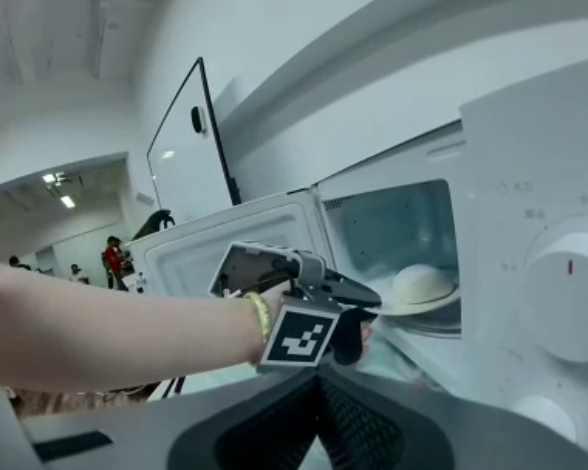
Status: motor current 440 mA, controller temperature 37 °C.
Depth to the pale domed bun at (418, 279), please.
28.2 cm
Estimate depth: the spot at (347, 402).
7.5 cm
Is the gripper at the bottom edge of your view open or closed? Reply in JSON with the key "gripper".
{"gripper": "closed"}
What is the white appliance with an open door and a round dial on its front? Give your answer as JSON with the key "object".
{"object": "microwave"}
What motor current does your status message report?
440 mA
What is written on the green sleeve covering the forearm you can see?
The forearm isn't covered by a green sleeve; it's bare, with a yellowish band at the wrist.
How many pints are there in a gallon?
8 pints
